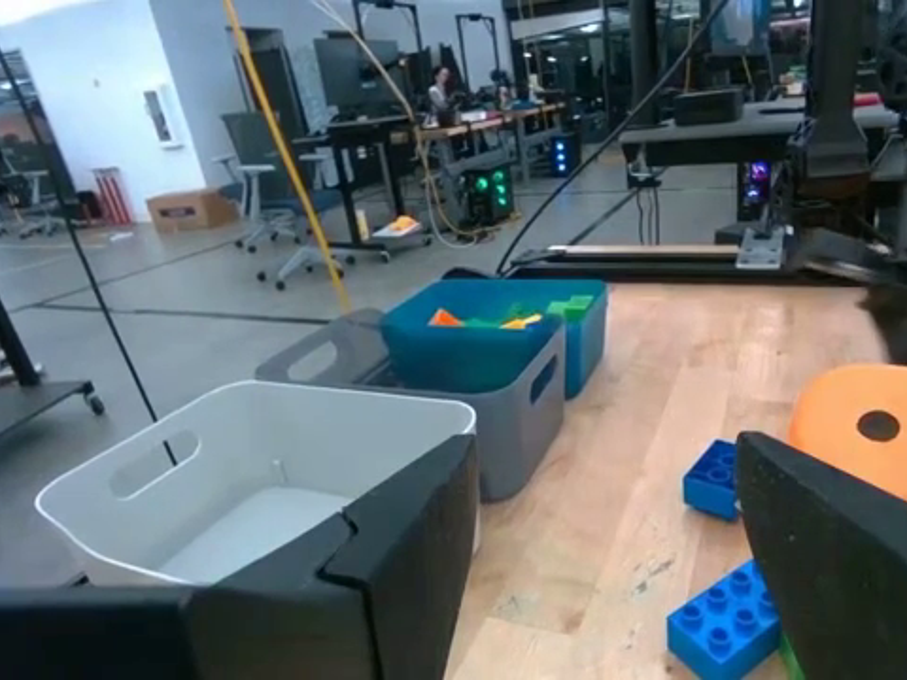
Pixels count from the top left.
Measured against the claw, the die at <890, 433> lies right.
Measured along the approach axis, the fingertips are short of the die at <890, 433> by 14 cm.
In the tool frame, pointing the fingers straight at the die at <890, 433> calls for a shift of 14 cm to the right and 7 cm down.
